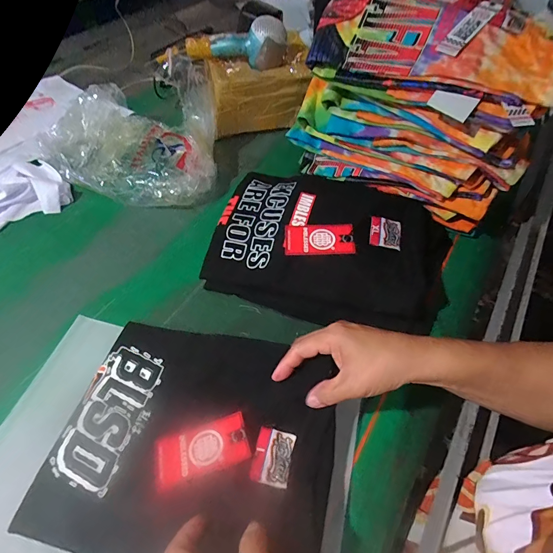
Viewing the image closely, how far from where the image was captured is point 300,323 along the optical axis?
1.504 feet

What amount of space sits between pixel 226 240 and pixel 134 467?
286mm

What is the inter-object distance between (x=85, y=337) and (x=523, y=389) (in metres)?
0.48

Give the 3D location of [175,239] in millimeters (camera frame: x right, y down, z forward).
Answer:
(-159, -58, 555)

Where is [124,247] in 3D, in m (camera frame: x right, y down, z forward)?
(-0.238, -0.046, 0.554)

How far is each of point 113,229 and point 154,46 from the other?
71.7 cm

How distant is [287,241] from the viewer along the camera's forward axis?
1.541 feet

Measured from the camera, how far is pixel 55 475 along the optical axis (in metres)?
0.35

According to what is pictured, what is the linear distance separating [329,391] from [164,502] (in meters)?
0.18

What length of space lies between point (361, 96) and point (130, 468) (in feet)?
1.70

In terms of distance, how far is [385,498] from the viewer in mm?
357

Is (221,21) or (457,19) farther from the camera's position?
(221,21)

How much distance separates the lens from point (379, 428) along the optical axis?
15.05 inches

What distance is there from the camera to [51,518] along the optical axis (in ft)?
1.08

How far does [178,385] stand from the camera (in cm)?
40.0

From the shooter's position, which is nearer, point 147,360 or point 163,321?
point 147,360

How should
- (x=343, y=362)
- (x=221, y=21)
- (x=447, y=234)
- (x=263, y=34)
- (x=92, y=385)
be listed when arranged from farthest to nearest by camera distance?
(x=221, y=21), (x=263, y=34), (x=447, y=234), (x=92, y=385), (x=343, y=362)

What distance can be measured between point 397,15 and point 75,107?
0.59m

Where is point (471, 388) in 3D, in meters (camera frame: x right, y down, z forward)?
(0.175, 0.101, 0.318)

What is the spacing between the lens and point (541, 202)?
2.312 feet

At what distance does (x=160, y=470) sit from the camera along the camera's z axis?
339mm

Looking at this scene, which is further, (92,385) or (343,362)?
(92,385)

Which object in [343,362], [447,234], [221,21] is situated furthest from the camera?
[221,21]
